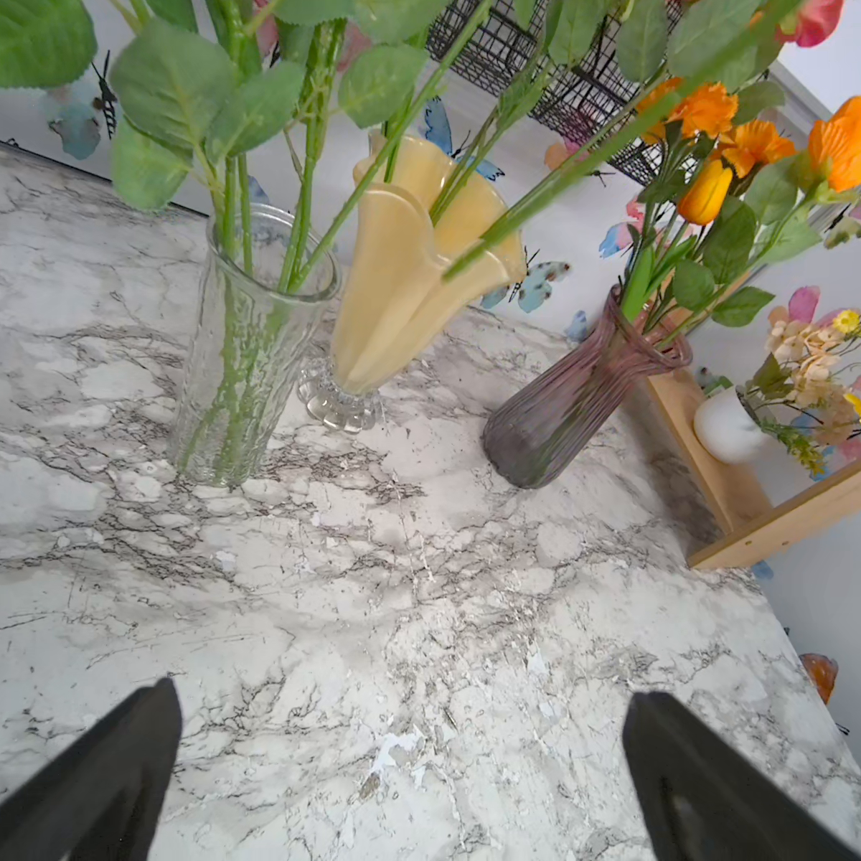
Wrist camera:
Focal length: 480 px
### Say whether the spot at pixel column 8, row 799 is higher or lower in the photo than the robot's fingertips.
lower

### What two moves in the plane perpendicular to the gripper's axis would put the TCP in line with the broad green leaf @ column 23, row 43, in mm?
132 mm left, 127 mm up

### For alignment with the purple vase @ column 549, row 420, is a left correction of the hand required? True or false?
false

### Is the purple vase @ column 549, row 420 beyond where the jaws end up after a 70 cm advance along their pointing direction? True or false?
false

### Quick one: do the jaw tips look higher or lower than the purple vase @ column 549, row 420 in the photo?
lower

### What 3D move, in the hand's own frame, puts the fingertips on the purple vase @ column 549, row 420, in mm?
150 mm right, 115 mm down, 378 mm forward

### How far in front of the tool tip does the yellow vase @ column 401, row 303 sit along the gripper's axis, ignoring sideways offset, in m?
0.295 m

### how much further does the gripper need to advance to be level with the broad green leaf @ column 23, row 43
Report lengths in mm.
147 mm

